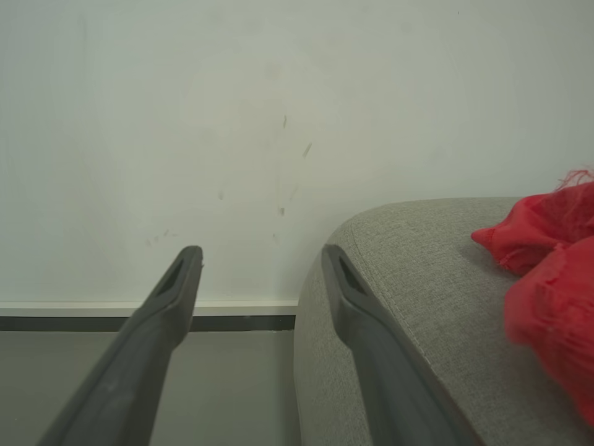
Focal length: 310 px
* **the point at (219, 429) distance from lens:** 390 mm.
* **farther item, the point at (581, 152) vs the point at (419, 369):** The point at (581, 152).
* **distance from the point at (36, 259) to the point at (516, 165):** 751 mm.
